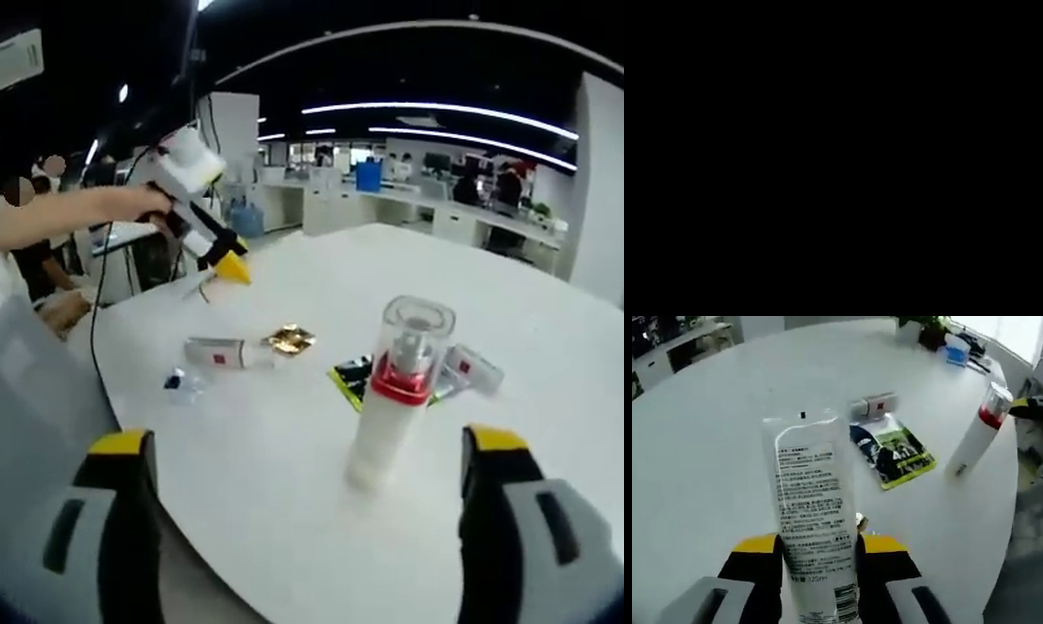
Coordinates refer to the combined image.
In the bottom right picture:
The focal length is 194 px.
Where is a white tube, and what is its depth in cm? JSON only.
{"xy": [810, 529], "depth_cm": 9.6}
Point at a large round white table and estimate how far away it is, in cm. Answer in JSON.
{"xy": [694, 456], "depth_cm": 31.1}
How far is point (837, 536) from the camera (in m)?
0.097
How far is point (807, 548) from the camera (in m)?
0.096
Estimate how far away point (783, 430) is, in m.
0.098
